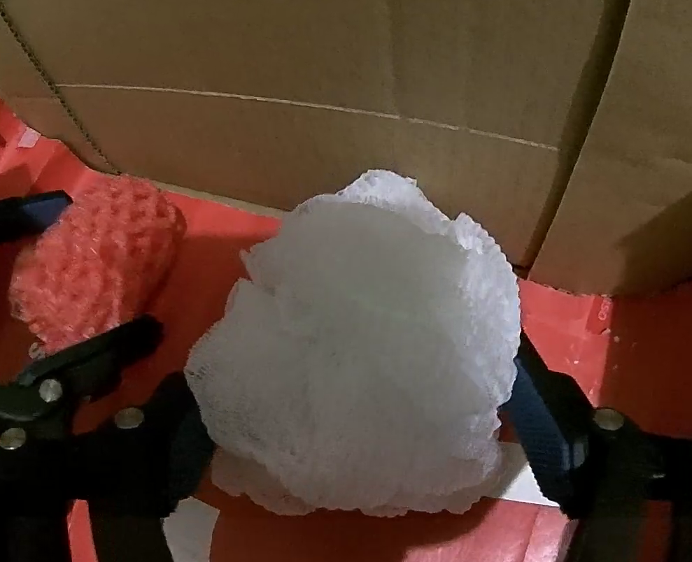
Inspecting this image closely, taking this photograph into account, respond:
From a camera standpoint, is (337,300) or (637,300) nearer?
(337,300)

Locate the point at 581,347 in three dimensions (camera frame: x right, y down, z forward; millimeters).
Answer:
(85, 27, 141)

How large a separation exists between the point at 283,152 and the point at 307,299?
6.7 cm

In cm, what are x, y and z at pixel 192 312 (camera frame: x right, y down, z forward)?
(-6.2, 1.4, 16.9)

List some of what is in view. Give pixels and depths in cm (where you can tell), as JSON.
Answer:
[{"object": "sleeve", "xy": [96, 263], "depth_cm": 12.8}, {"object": "white mesh bath puff", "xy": [369, 354]}]

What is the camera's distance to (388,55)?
8.8 cm

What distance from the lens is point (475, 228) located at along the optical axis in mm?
107

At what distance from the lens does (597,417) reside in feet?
0.255

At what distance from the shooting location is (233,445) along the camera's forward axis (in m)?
0.089

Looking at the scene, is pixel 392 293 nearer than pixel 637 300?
Yes

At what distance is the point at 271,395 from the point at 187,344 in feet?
0.289

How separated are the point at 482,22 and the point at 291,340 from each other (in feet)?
0.253

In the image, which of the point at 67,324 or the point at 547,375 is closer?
the point at 547,375

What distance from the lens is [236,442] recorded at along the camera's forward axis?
3.49 inches

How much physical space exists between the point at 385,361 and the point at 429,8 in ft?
0.236

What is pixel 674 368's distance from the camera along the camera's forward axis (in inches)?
4.59

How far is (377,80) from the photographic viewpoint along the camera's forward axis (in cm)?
9.7

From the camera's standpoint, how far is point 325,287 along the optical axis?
0.303ft
